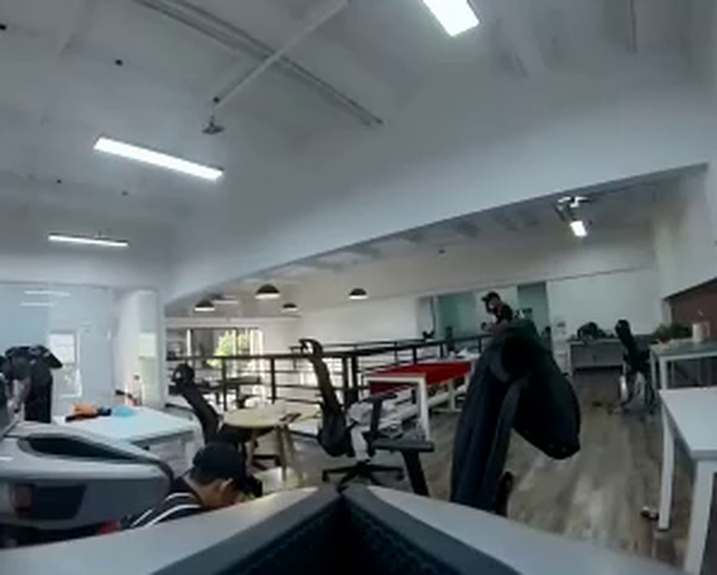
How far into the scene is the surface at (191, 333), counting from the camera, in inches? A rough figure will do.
191

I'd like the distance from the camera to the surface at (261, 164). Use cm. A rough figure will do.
450

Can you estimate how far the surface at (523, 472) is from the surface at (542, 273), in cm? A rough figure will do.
326

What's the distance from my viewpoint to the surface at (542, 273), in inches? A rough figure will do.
193

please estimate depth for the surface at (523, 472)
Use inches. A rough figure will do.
95

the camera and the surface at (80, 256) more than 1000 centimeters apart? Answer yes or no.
no

